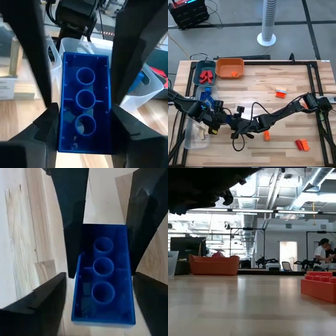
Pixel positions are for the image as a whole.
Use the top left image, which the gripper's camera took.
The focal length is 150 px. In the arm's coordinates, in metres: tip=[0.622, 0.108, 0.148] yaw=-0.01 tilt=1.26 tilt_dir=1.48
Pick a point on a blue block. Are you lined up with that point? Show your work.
Blue block: pixel (85, 107)
Going straight down, the gripper lands at: (76, 110)
Offset right in the picture ≈ 0.003 m
Offset up in the picture ≈ -0.005 m
Picture right, in the arm's axes = (cos(yaw), sin(yaw)) = (cos(-0.01), sin(-0.01)) = (1.000, -0.010)
Picture up, in the arm's axes = (-sin(yaw), cos(yaw)) = (0.010, 1.000)
Move = offset right · picture right + offset up · picture up = 0.003 · (1.000, -0.010) + (-0.005) · (0.010, 1.000) = (0.003, -0.005) m
New position = tip + move = (0.622, 0.108) + (0.003, -0.005) = (0.625, 0.103) m
Length of the move = √(0.003² + (-0.005)²) = 0.006 m
Lined up (within 0.02 m)? 0.006 < 0.02, so yes
